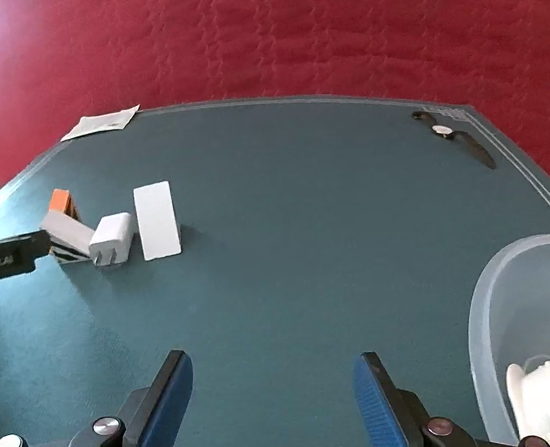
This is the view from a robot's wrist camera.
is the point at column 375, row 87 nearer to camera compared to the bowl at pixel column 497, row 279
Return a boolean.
false

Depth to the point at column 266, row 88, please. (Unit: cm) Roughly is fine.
around 61 cm

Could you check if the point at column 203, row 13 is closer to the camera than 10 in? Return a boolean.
false

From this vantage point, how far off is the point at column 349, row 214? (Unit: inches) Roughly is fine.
around 11 in

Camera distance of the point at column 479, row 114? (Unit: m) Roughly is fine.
around 0.52 m

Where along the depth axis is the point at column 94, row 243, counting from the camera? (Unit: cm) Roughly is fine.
around 24 cm

